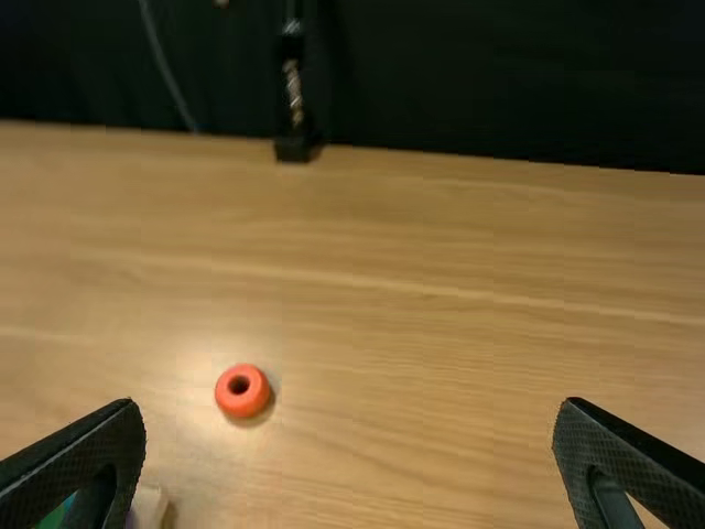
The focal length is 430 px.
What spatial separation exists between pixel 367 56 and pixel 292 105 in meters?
0.134

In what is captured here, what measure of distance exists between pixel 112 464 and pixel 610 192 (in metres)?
0.575

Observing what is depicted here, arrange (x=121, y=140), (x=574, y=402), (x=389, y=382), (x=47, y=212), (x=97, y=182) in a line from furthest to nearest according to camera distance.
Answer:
(x=121, y=140) → (x=97, y=182) → (x=47, y=212) → (x=389, y=382) → (x=574, y=402)

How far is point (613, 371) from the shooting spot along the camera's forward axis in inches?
14.15

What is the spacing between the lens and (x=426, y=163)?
565mm

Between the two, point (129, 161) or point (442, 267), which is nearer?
point (442, 267)

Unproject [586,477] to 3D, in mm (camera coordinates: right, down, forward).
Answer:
(46, 41, 81)

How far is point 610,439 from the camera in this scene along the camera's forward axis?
0.241ft

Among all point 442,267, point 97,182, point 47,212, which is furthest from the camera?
point 97,182

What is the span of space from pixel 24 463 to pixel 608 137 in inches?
27.57

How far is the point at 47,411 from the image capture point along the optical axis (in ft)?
1.181

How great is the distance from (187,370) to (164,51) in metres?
0.487

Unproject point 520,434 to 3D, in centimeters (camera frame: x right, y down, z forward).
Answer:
(13.6, 13.1, 32.9)

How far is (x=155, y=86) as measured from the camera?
2.162 ft

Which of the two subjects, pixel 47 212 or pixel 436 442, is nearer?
pixel 436 442

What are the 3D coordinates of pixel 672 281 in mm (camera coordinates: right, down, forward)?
(324, 15, 419)

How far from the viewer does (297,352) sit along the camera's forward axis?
387 millimetres

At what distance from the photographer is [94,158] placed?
615mm

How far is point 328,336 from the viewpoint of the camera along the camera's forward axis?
15.60 inches

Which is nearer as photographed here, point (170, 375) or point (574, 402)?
point (574, 402)

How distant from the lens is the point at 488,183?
0.530 m

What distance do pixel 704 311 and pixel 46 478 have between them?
0.503 m

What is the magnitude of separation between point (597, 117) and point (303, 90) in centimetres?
42.1
